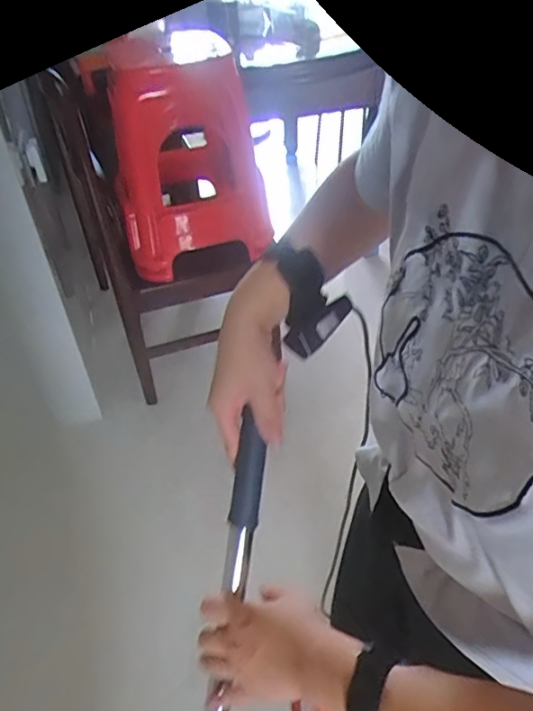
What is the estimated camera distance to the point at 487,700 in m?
0.320

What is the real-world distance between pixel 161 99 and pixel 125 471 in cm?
111.4

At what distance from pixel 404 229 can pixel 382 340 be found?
2.65 inches

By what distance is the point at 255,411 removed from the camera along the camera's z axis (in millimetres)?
471

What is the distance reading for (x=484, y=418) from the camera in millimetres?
258

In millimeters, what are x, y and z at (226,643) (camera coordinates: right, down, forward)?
(-33, 237, 459)

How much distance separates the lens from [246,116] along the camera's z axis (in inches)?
57.61

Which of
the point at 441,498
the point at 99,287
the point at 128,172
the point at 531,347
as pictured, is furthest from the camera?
the point at 99,287

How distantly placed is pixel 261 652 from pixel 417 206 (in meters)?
0.352

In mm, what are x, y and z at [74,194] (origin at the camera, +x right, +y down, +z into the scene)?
(-916, -766, 2662)

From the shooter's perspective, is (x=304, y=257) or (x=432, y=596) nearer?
(x=432, y=596)

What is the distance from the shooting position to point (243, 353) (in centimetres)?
45.9

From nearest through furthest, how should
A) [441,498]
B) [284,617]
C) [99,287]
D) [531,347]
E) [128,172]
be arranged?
1. [531,347]
2. [441,498]
3. [284,617]
4. [128,172]
5. [99,287]

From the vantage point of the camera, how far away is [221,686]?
0.479 meters

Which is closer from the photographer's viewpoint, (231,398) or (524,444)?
(524,444)

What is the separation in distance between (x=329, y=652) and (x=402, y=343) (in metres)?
0.241

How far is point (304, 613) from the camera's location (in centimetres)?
44.7

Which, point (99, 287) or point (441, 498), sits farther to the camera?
point (99, 287)

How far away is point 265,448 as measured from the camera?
0.486 m

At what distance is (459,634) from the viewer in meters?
0.396

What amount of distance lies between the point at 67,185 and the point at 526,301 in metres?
2.666

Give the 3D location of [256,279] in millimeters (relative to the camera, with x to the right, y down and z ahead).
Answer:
(-9, -63, 462)
